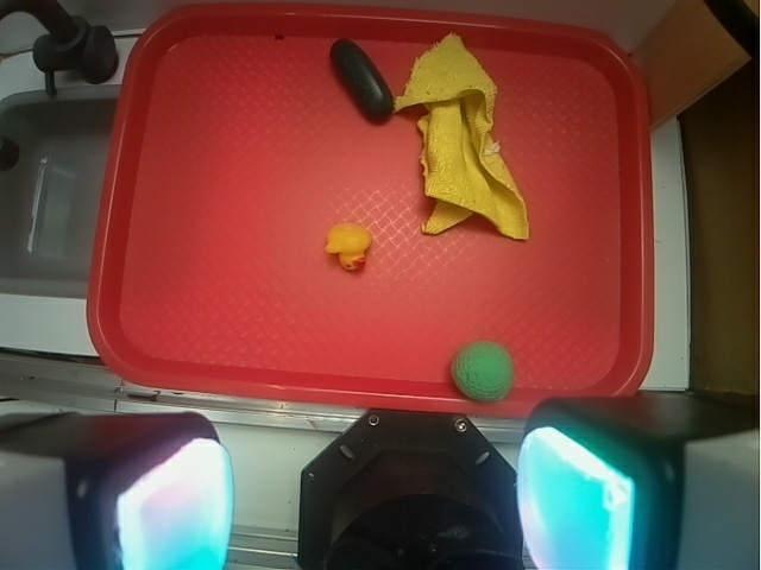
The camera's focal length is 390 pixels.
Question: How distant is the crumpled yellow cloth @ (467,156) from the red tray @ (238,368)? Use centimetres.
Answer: 23.2

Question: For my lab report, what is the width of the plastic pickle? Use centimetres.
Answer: 2.7

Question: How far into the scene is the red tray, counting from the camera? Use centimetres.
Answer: 28.9

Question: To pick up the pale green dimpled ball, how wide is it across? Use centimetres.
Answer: 4.1

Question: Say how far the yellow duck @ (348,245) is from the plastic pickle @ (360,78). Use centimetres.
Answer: 12.9

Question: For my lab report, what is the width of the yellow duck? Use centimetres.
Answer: 2.9

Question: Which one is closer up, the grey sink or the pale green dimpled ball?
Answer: pale green dimpled ball

